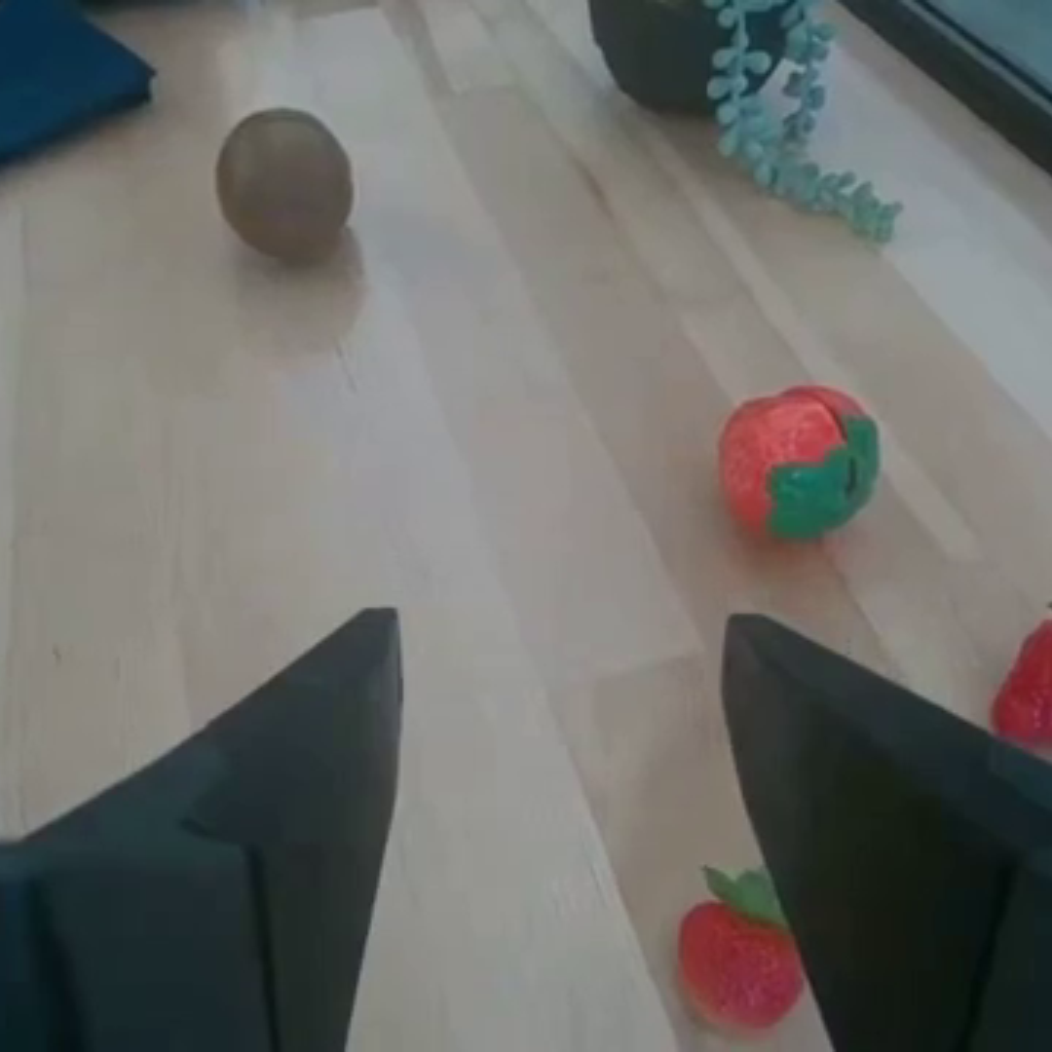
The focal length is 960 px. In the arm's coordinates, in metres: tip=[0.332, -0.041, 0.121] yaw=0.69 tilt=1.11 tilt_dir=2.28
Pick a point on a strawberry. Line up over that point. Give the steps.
Strawberry: at (743, 959)
Where the gripper would land: (536, 1020)
Error right in the image ≈ 0.043 m
Error up in the image ≈ 0.008 m
Image right, in the arm's axes = (cos(yaw), sin(yaw)) = (cos(0.69), sin(0.69)) = (0.771, 0.637)
Image up, in the arm's axes = (-sin(yaw), cos(yaw)) = (-0.637, 0.771)
Move = error right × image right + error up × image up = 0.043 × (0.771, 0.637) + 0.008 × (-0.637, 0.771) = (0.028, 0.034) m
Target = tip + move = (0.332, -0.041) + (0.028, 0.034) = (0.360, -0.007) m
Distance to move = √(0.028² + 0.034²) = 0.044 m
Lined up already (within 0.02 m)? 0.044 ≥ 0.02, so no
